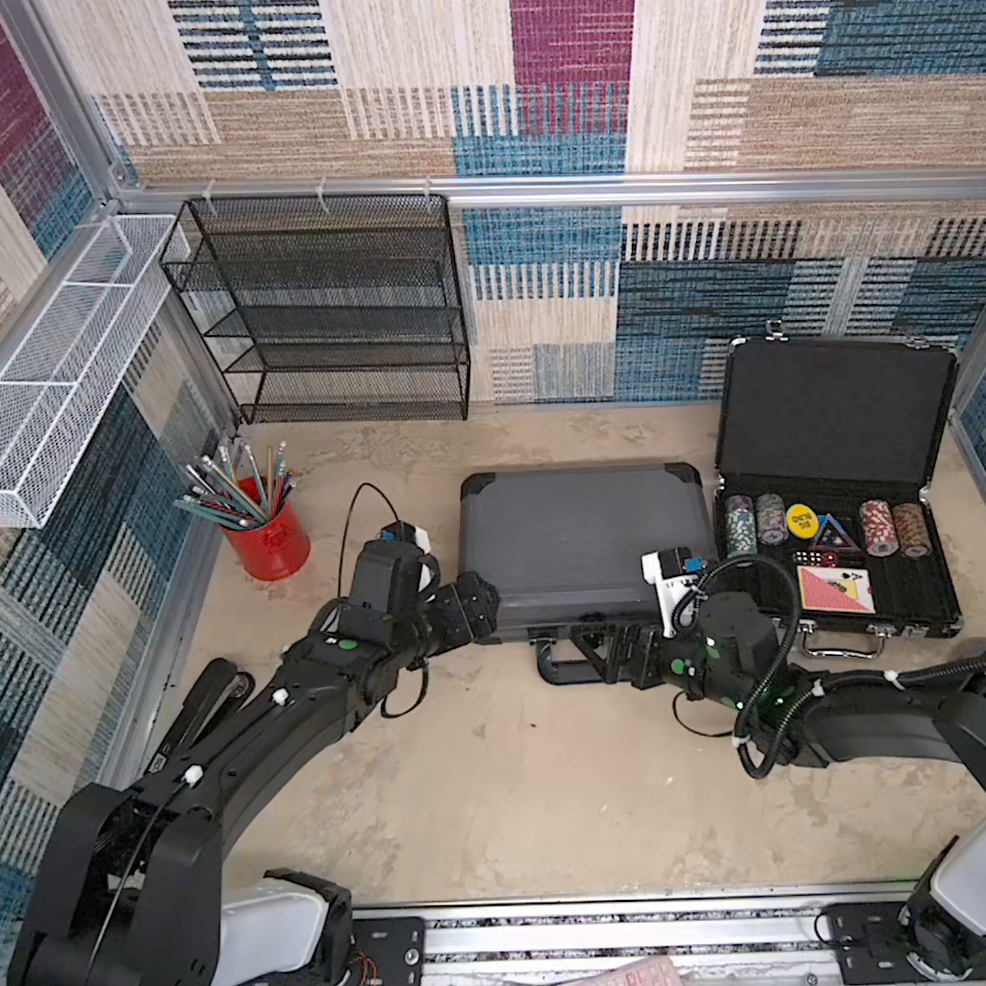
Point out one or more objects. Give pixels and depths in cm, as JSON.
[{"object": "black poker set case", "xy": [837, 447], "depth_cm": 105.9}, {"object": "yellow dealer button", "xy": [802, 521], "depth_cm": 105.3}, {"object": "grey poker chip stack", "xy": [769, 508], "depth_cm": 105.0}, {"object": "pink playing card deck", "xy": [844, 589], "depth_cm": 98.3}, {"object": "black mesh shelf rack", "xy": [324, 300], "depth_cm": 110.9}, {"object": "red poker chip stack", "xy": [877, 523], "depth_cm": 102.5}]
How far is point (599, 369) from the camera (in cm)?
122.3
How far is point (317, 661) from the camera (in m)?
0.616
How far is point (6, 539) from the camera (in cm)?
77.1
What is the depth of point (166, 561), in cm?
109.1
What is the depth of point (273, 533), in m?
0.968
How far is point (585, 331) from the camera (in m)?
1.165
